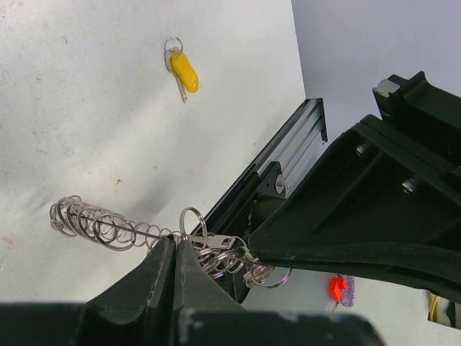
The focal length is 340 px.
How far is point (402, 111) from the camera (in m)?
0.14
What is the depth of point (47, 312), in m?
0.03
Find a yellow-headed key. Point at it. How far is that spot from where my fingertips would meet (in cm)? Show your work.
Where the fingertips would meet: pixel (176, 246), depth ≈ 14.9 cm
Yellow-headed key: pixel (181, 65), depth ≈ 32.9 cm
Ahead = object depth − fingertip depth = 32.9 − 14.9 = 18.0 cm
Right of the fingertips ≈ -0.1 cm
Down from the fingertips ≈ -15.7 cm
Distance = √(ahead² + right² + down²) = √(18.0² + (-0.1)² + (-15.7)²) = 23.9 cm
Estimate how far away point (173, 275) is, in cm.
10.6
